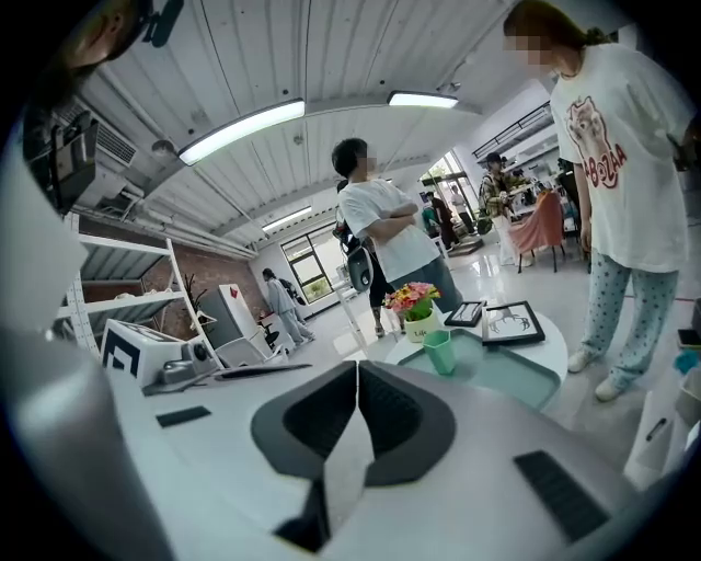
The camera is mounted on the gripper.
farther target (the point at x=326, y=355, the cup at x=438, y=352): the point at x=326, y=355
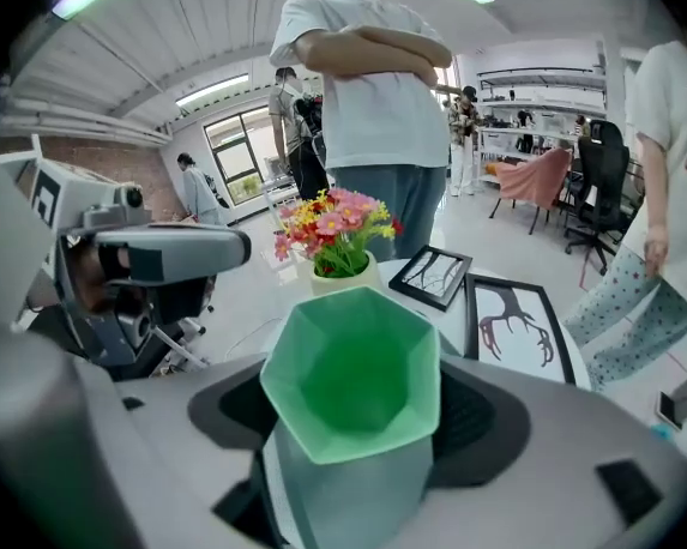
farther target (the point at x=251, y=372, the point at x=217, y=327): the point at x=217, y=327
